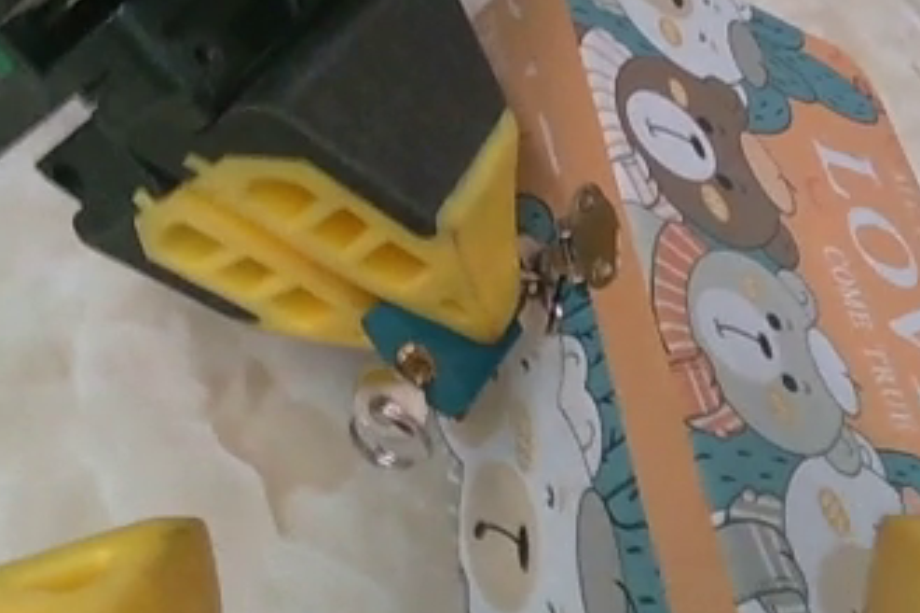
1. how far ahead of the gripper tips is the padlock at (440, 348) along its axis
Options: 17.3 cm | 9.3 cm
9.3 cm
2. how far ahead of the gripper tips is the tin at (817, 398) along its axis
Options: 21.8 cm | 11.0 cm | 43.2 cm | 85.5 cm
11.0 cm
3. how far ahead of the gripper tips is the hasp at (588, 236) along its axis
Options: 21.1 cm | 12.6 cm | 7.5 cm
12.6 cm
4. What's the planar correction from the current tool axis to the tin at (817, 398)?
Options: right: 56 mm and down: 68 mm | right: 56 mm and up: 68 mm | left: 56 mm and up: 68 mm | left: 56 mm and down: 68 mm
right: 56 mm and down: 68 mm
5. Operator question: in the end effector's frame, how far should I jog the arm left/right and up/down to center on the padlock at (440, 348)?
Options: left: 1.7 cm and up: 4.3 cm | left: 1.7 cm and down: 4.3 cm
left: 1.7 cm and down: 4.3 cm
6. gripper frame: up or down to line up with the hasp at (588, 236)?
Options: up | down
down
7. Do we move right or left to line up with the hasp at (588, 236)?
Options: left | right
right
